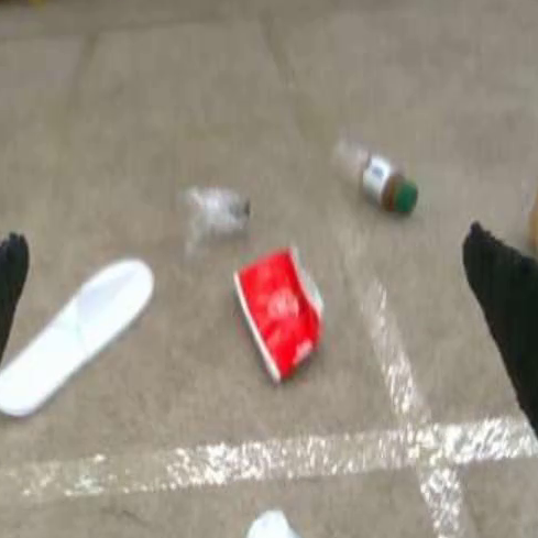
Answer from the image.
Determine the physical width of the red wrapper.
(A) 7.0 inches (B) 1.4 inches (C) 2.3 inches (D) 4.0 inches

(D)

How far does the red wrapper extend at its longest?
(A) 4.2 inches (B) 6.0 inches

(B)

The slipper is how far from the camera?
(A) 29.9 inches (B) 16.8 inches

(A)

